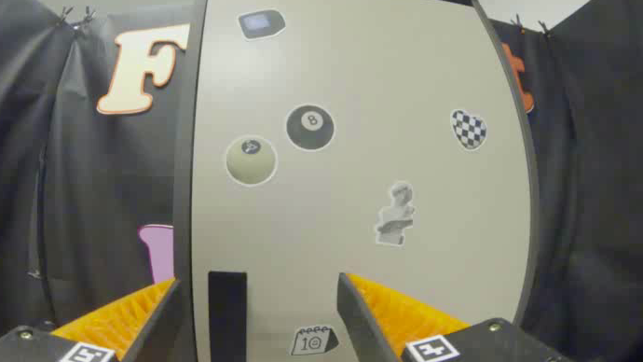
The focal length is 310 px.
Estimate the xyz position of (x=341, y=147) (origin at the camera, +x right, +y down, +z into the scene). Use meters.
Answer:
(0.018, -0.033, 0.267)

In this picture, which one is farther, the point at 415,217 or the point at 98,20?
the point at 98,20

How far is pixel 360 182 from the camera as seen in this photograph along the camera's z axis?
0.868ft

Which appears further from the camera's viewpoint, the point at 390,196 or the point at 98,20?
the point at 98,20

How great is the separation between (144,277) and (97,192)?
30.2cm

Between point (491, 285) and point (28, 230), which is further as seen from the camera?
point (28, 230)

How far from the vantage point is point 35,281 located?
21.74 inches

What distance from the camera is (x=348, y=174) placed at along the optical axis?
26.4 cm

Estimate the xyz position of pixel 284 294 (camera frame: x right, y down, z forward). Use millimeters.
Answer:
(-27, 110, 241)

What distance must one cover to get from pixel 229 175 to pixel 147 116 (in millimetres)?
657

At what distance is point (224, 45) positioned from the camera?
27.0 cm

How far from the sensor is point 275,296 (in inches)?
9.44

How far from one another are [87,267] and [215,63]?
771 millimetres

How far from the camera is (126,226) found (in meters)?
0.67

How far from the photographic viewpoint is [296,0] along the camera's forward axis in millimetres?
291

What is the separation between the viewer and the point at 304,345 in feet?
0.78

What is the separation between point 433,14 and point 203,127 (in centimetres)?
31.8

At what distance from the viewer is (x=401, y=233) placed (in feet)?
0.86

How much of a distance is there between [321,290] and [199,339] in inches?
4.74

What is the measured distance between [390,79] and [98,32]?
1.08 m

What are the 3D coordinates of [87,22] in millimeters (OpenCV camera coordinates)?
(-847, -679, 738)
